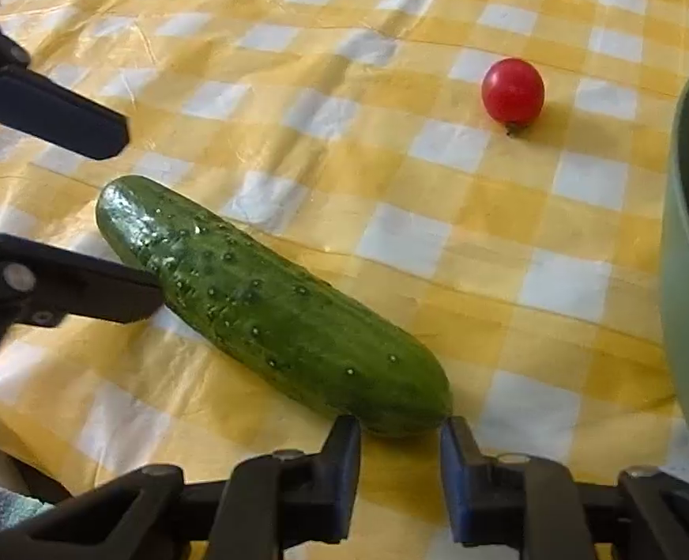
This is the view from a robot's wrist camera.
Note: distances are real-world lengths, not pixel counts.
**Distance, the spot at pixel (487, 317) to the spot at pixel (312, 172)? Roughly is fine.**
0.10 m

**Distance, the spot at pixel (189, 370) to the spot at pixel (588, 127)? Roughly is fine.**
0.20 m

**Distance, the spot at pixel (592, 202) to the spot at pixel (352, 76)? Roughly is fine.**
0.14 m

**Which is farther out, the spot at pixel (312, 172) or the spot at pixel (189, 370)?**
The spot at pixel (312, 172)

**How much more distant from the viewpoint is the spot at pixel (588, 127) than the spot at pixel (487, 317)? Roughly is fine.**
0.05 m

**Please report the distance between the lens and the spot at pixel (352, 76). Roughly is fine.**
0.29 m

